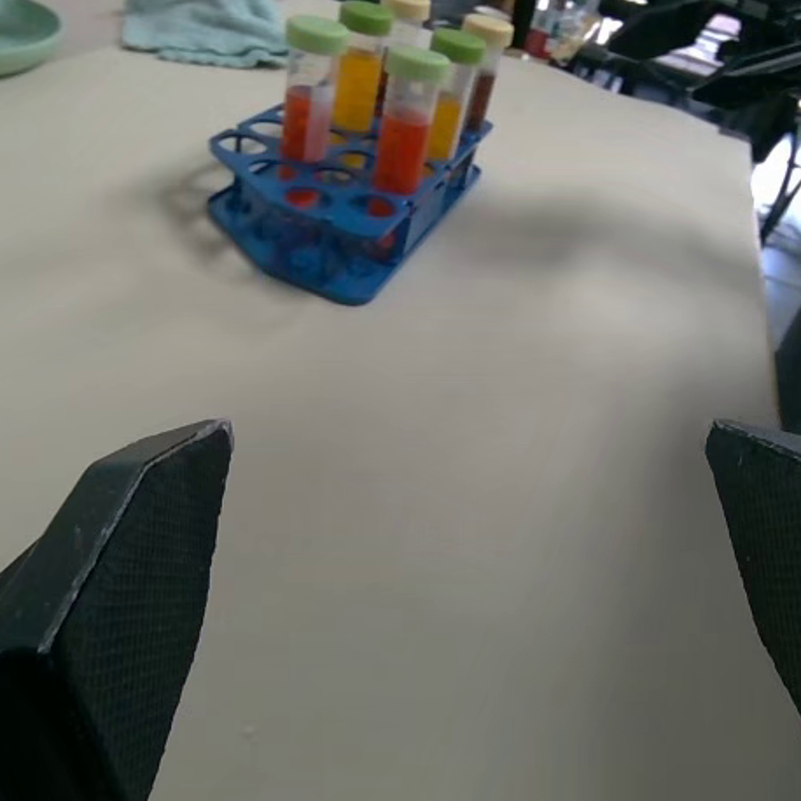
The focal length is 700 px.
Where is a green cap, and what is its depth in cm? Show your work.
Pixel: (319, 35)
Edges: (287, 28), (345, 42)
Size in the image = sqrt((345 - 287)^2 + (42 - 28)^2) = 60 px
Real size: about 3.2 cm
Distance = focal length * real size / size in the image = 700 * 3.2 / 60 = 37.3 cm
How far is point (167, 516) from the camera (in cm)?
7.8
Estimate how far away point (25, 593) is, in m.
0.060
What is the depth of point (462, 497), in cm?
29.0
